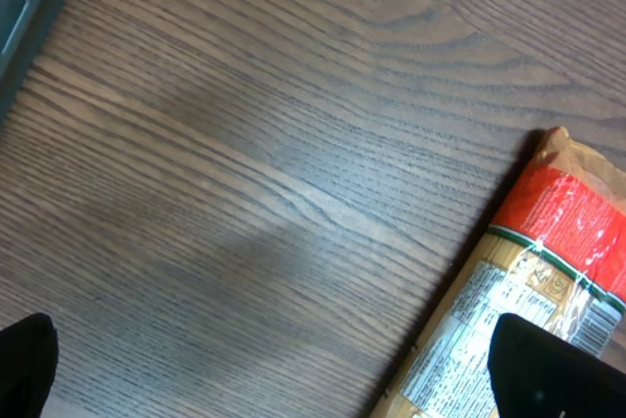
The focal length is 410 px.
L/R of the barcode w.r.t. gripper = right
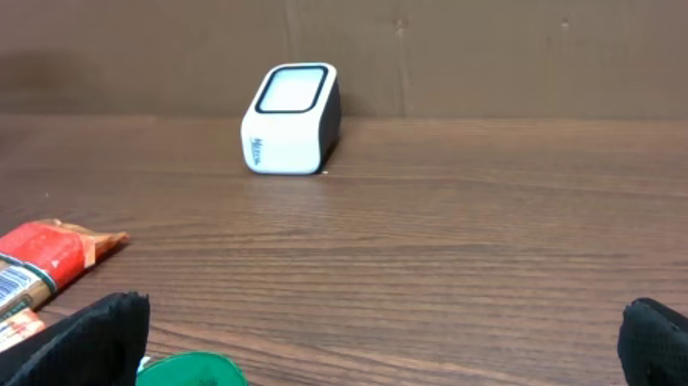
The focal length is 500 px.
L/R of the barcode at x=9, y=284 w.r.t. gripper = left
